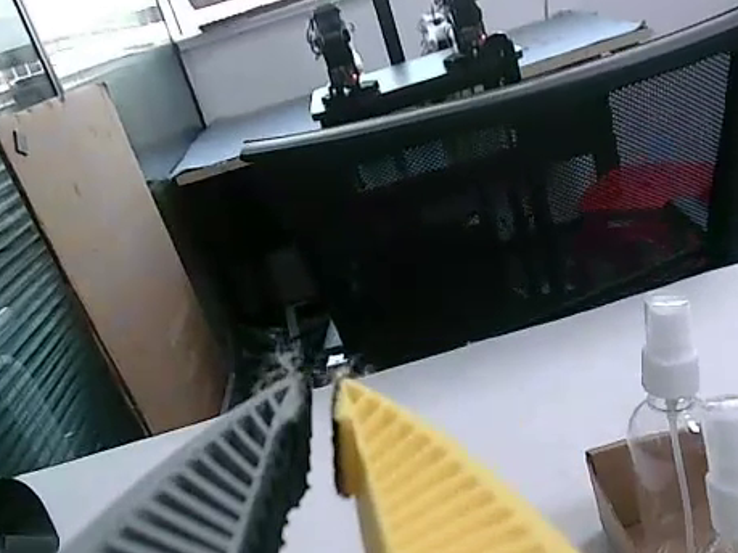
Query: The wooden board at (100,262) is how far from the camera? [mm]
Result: 1430 millimetres
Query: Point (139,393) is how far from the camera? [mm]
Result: 1449 millimetres
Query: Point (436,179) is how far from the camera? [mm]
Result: 673 millimetres
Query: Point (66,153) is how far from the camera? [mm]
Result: 1421 millimetres
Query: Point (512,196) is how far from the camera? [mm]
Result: 696 millimetres
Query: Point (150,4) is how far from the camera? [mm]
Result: 2167 millimetres
